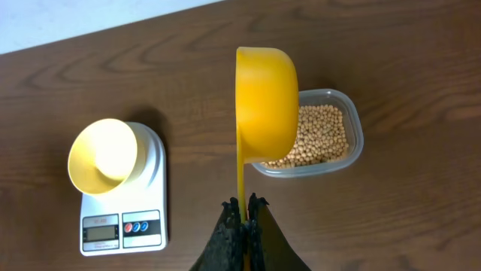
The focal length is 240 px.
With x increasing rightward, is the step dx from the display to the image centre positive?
Yes
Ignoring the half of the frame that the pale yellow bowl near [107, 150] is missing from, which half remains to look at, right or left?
Left
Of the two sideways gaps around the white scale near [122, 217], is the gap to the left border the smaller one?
Yes
